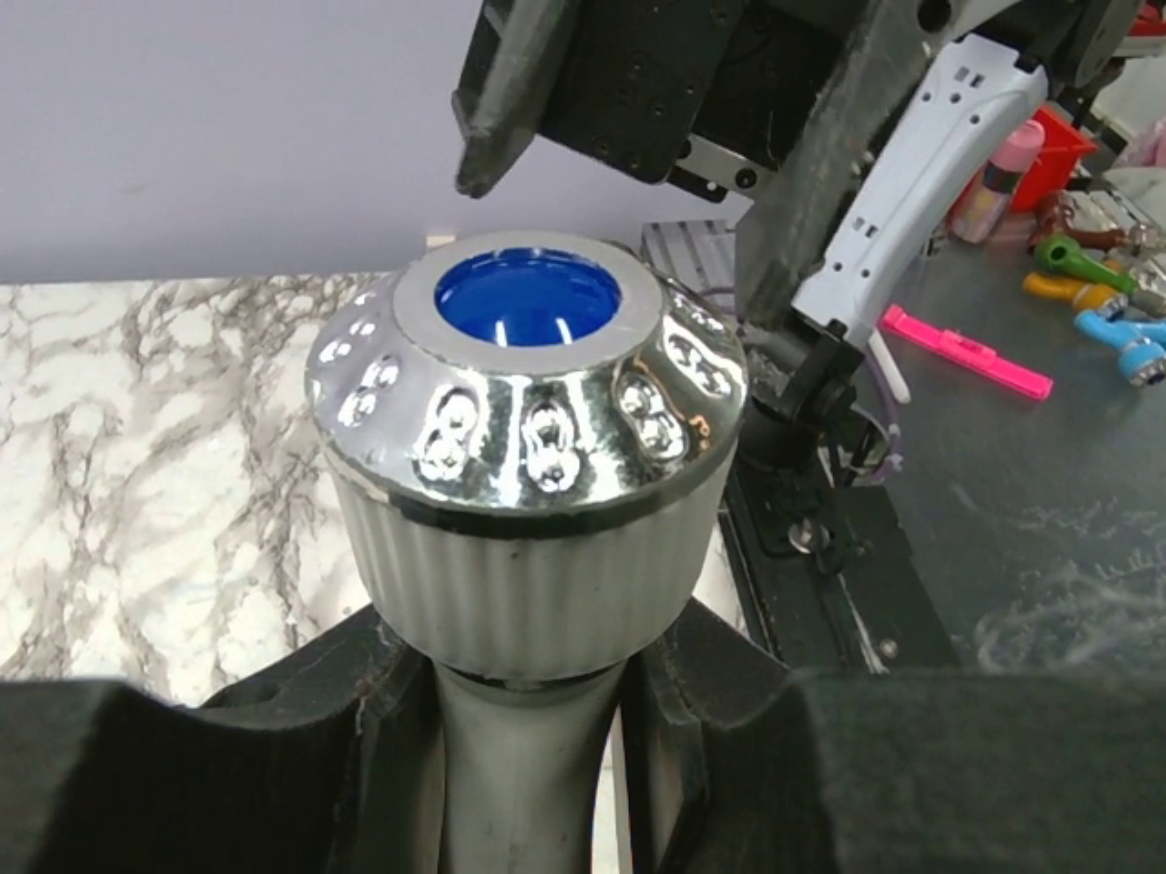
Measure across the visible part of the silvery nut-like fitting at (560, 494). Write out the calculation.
True size ≈ 4.0 cm
Opposite edges: (485, 237), (610, 663)
Apparent size = sqrt((610 - 485)^2 + (663 - 237)^2) = 444 px
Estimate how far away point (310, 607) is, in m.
0.54
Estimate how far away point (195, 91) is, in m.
0.67
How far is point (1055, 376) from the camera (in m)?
0.72
